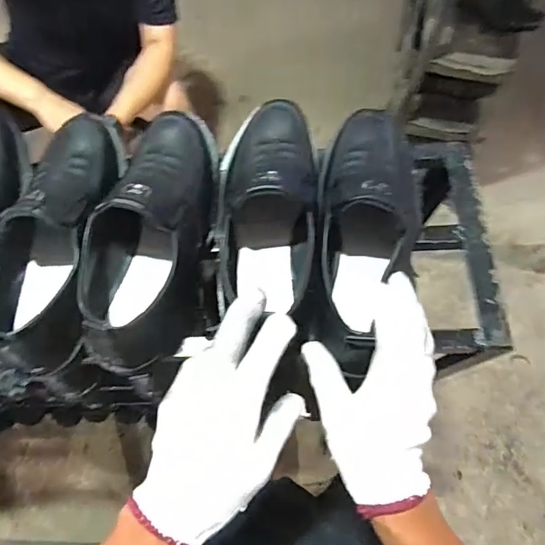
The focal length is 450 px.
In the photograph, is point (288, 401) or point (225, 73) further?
point (225, 73)

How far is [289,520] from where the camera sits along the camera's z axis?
1.896ft

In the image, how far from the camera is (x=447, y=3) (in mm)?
1044

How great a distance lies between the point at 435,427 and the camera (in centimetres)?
146.3

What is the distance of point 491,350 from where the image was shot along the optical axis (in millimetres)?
431

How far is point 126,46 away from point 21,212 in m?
0.930

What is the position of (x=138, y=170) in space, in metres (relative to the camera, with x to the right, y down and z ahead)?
(-0.132, -0.099, 0.439)

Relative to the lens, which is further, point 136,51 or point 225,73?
point 225,73

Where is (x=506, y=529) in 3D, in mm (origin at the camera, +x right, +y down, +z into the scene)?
(664, 735, 1294)

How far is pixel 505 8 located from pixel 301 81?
113.4cm

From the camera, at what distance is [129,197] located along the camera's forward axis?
385mm

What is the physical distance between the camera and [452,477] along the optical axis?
1354 millimetres

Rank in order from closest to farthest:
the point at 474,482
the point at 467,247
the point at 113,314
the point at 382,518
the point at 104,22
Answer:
the point at 382,518 → the point at 113,314 → the point at 467,247 → the point at 104,22 → the point at 474,482

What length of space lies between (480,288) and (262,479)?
27.6 centimetres

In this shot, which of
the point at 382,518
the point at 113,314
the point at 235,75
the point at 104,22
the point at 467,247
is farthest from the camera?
the point at 235,75

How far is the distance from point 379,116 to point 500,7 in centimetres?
77.3

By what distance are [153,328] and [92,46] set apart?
3.174ft

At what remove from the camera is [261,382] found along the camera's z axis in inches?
13.01

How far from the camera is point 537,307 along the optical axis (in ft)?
4.854

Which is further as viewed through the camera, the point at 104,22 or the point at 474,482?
the point at 474,482

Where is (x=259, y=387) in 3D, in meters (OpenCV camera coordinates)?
(-0.010, 0.085, 0.330)

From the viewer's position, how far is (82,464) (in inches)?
54.01

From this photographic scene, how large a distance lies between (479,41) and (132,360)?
1.077 metres
